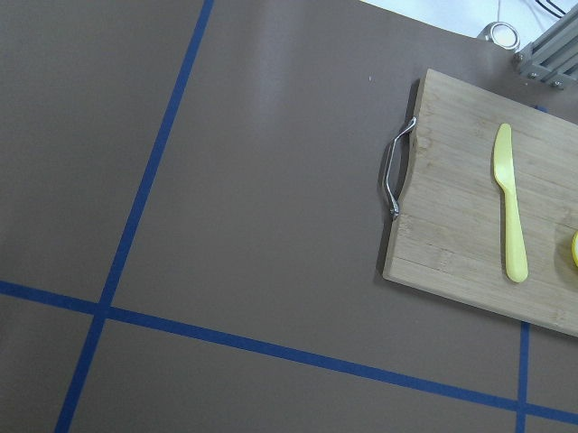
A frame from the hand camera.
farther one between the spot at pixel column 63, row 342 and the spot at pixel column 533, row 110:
spot at pixel column 533, row 110
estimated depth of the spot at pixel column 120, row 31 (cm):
41.8
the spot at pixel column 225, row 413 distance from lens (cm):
35.1
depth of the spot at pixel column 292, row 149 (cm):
42.2
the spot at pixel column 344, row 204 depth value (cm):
41.9
